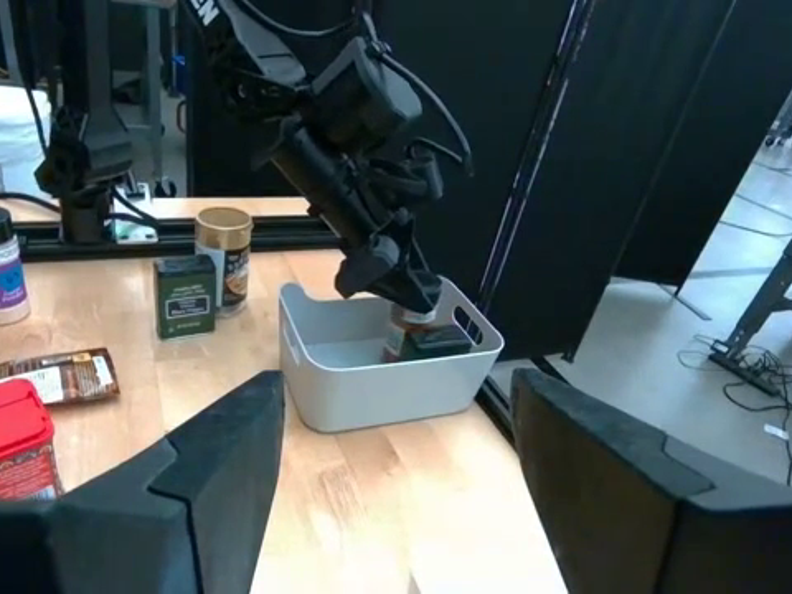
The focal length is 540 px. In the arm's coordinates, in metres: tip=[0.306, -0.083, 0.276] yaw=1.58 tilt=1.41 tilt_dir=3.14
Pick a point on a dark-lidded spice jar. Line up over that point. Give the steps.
Dark-lidded spice jar: pixel (396, 335)
Spot straight below the gripper: below the picture
Error right in the picture ≈ 0.060 m
Error up in the picture ≈ 0.346 m
Picture right, in the arm's axes = (cos(yaw), sin(yaw)) = (cos(1.58), sin(1.58)) = (-0.009, 1.000)
Picture up, in the arm's axes = (-sin(yaw), cos(yaw)) = (-1.000, -0.009)
Move = error right × picture right + error up × picture up = 0.060 × (-0.009, 1.000) + 0.346 × (-1.000, -0.009) = (-0.347, 0.057) m
Goal = tip + move = (0.306, -0.083) + (-0.347, 0.057) = (-0.041, -0.026) m
Length of the move = √((-0.347)² + 0.057²) = 0.352 m
Lined up to begin with (within 0.02 m)? 0.352 ≥ 0.02, so no
